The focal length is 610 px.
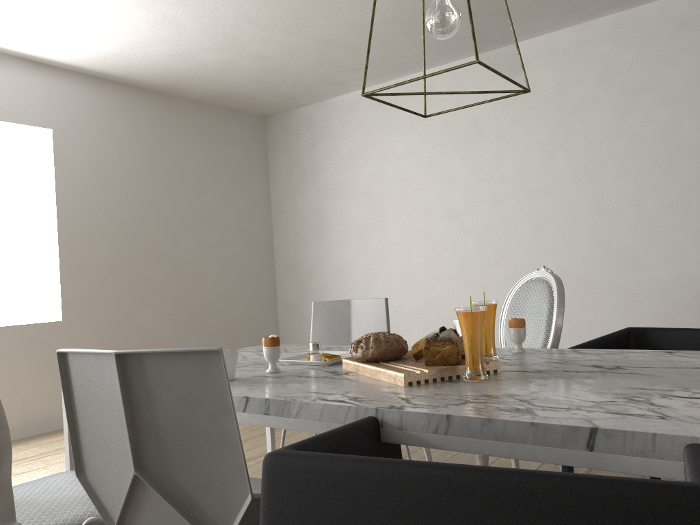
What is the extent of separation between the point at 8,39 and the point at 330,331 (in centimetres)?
265

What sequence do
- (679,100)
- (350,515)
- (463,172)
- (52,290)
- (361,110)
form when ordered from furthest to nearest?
1. (361,110)
2. (463,172)
3. (52,290)
4. (679,100)
5. (350,515)

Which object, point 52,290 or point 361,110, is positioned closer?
point 52,290

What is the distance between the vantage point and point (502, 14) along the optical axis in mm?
1477

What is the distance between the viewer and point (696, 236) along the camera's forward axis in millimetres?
3528

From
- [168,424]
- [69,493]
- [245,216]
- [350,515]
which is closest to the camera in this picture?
[350,515]

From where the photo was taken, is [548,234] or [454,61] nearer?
[548,234]

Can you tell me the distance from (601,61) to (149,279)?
344 centimetres

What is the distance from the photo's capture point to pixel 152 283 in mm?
4509

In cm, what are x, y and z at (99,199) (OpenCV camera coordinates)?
(-174, -44, 422)

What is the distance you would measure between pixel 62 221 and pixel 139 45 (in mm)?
1252

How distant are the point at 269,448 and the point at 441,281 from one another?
2360 millimetres

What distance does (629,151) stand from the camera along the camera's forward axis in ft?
12.3

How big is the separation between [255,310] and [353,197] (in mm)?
1328

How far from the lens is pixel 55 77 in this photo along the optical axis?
4.03 meters

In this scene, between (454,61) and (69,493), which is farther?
(454,61)

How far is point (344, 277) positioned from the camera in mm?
5080

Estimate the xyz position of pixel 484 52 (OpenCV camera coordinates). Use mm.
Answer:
(292, -458, 1320)

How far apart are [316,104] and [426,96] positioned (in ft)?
3.60

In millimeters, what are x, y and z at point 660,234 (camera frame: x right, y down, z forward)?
(1862, -166, 3642)

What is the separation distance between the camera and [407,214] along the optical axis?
185 inches

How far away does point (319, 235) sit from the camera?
524cm

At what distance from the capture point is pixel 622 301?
12.4ft
